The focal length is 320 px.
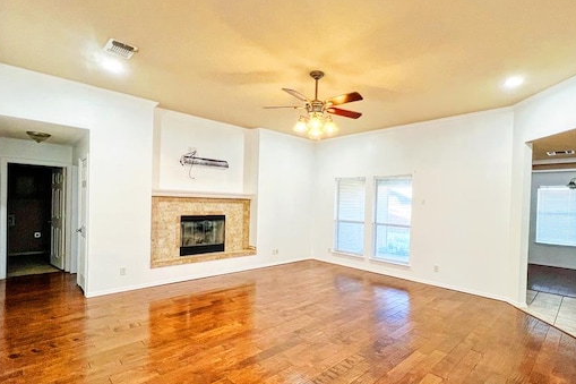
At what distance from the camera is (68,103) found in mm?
4660

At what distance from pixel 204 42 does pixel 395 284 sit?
4.69m

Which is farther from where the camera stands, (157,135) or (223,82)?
(157,135)

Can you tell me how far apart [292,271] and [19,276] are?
480cm

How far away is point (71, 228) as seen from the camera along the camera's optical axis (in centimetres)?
623

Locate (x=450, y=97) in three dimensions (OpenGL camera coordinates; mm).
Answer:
(2337, 1335, -4452)

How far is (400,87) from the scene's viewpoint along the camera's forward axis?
4147 millimetres

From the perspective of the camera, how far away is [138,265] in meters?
5.27

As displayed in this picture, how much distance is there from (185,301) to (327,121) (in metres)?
3.15

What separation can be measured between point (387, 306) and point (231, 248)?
359 centimetres

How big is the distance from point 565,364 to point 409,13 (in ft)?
11.2

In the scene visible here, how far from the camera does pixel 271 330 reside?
11.6 ft

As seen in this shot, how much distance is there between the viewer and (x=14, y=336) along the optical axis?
11.2 feet

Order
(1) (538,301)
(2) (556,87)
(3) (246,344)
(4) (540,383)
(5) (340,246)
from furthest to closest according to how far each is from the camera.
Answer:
(5) (340,246) > (1) (538,301) > (2) (556,87) > (3) (246,344) > (4) (540,383)

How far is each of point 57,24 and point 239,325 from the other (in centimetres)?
344

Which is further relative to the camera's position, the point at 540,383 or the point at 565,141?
the point at 565,141

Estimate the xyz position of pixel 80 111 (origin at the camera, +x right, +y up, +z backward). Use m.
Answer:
(-2.85, 1.10, -4.77)

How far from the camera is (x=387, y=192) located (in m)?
6.57

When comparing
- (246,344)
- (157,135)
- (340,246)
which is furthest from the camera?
(340,246)

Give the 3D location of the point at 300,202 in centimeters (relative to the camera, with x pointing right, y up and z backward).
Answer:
(33, -26, -769)

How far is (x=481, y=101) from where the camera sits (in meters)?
4.53

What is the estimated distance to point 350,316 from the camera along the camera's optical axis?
396cm

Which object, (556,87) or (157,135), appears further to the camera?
(157,135)
